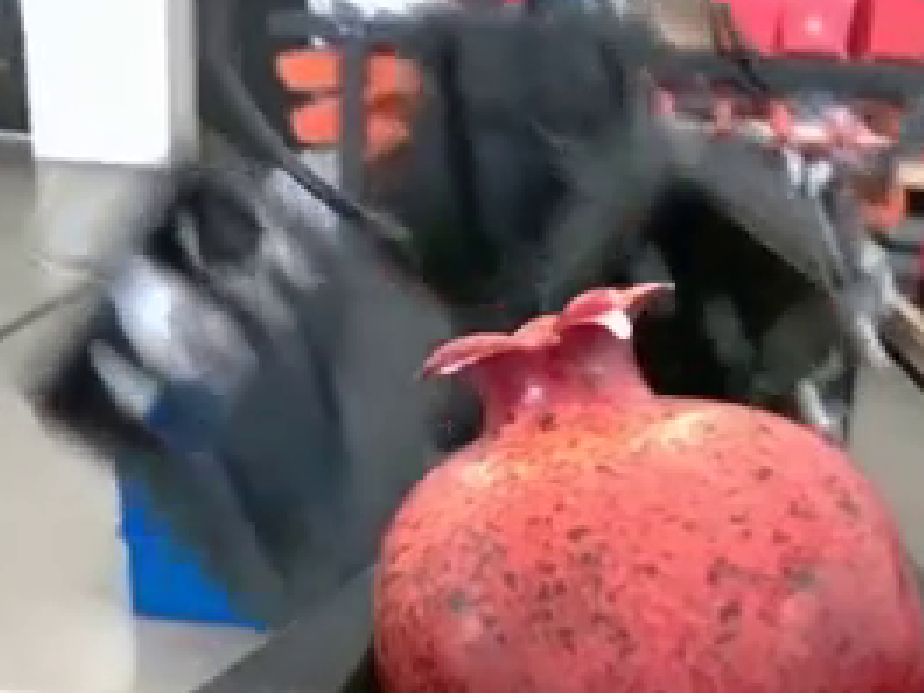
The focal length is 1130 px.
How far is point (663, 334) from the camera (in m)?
0.221
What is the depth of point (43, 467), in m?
3.042
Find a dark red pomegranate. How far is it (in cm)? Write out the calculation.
Pixel: (659, 673)
Opposite edges: (384, 679), (915, 586)
Size in pixels = √((915 − 384)² + (679 − 586)²) = 539 px
True size ≈ 4.1 cm
Distance = focal length × true size / size in pixels = 1130 × 4.1 / 539 = 8.6 cm
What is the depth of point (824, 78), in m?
1.983
